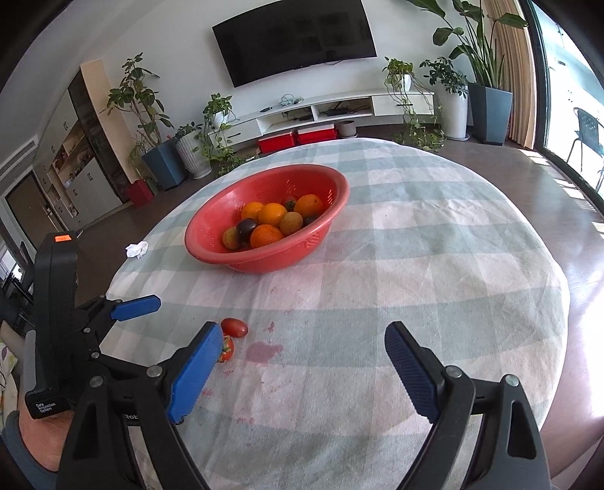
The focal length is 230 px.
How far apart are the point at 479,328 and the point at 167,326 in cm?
32.1

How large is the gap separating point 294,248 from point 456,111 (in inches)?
80.71

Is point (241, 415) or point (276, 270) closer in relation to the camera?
point (241, 415)

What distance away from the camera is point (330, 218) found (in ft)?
0.648

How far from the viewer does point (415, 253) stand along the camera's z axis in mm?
219

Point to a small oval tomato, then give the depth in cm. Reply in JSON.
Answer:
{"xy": [234, 327], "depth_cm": 19.8}

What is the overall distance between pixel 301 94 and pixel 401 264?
7.331ft

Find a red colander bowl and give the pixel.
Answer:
(211,249)

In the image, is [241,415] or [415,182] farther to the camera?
[415,182]

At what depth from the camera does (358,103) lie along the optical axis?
170.1cm

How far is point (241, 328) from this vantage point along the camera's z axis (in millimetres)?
199

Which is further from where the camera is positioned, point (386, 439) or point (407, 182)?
point (407, 182)

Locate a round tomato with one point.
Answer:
(227, 349)

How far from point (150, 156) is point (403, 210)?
2.698 metres

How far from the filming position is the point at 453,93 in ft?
3.812

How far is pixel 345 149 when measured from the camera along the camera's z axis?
1.510ft

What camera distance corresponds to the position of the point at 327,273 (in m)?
0.233

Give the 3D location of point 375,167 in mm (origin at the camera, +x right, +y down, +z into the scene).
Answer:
(129, -168, 373)

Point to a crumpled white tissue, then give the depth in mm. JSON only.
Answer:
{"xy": [137, 250], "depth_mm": 357}

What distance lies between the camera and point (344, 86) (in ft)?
5.470

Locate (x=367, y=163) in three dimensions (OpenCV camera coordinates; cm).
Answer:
(11.8, -18.1, 38.9)
